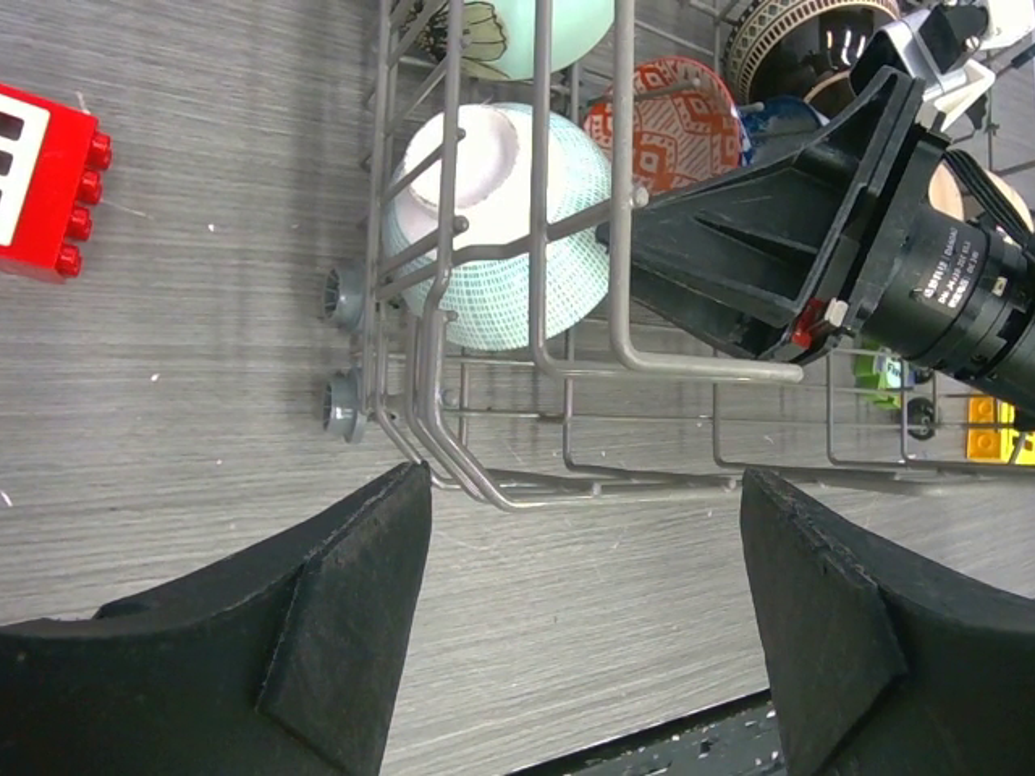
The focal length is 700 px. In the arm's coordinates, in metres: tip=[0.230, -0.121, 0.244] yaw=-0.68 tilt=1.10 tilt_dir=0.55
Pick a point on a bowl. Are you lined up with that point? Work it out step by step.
Bowl: pixel (487, 39)
Where the gripper would land if lowered straight down: (325, 478)
Gap right in the picture ≈ 0.040 m
Gap up in the picture ≈ 0.196 m
Picture right, in the arm's axes = (cos(yaw), sin(yaw)) = (cos(-0.68), sin(-0.68)) = (0.778, -0.629)
Picture up, in the arm's axes = (-sin(yaw), cos(yaw)) = (0.629, 0.778)
Move = gap right × picture right + gap up × picture up = 0.040 × (0.778, -0.629) + 0.196 × (0.629, 0.778) = (0.154, 0.127) m
New position = tip + move = (0.230, -0.121) + (0.154, 0.127) = (0.384, 0.006) m
Distance to move = √(0.154² + 0.127²) = 0.200 m
Lined up (within 0.02 m)? 0.200 ≥ 0.02, so no
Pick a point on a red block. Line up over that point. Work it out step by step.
Red block: pixel (12, 154)
Where the gripper would land if lowered straight down: (325, 478)
Gap right in the picture ≈ -0.125 m
Gap up in the picture ≈ 0.119 m
Picture right, in the arm's axes = (cos(yaw), sin(yaw)) = (cos(-0.68), sin(-0.68)) = (0.778, -0.629)
Picture up, in the arm's axes = (-sin(yaw), cos(yaw)) = (0.629, 0.778)
Move = gap right × picture right + gap up × picture up = -0.125 × (0.778, -0.629) + 0.119 × (0.629, 0.778) = (-0.022, 0.171) m
New position = tip + move = (0.230, -0.121) + (-0.022, 0.171) = (0.208, 0.050) m
Distance to move = √((-0.022)² + 0.171²) = 0.172 m
Lined up before the move (within 0.02 m)? 0.172 ≥ 0.02, so no
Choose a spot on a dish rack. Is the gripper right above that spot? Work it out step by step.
Dish rack: pixel (778, 416)
Where the gripper would land if lowered straight down: (325, 478)
Gap right in the picture ≈ 0.316 m
Gap up in the picture ≈ 0.048 m
Picture right, in the arm's axes = (cos(yaw), sin(yaw)) = (cos(-0.68), sin(-0.68)) = (0.778, -0.629)
Picture up, in the arm's axes = (-sin(yaw), cos(yaw)) = (0.629, 0.778)
Move = gap right × picture right + gap up × picture up = 0.316 × (0.778, -0.629) + 0.048 × (0.629, 0.778) = (0.276, -0.161) m
New position = tip + move = (0.230, -0.121) + (0.276, -0.161) = (0.506, -0.282) m
Distance to move = √(0.276² + (-0.161)²) = 0.320 m
Lined up (within 0.02 m)? 0.320 ≥ 0.02, so no
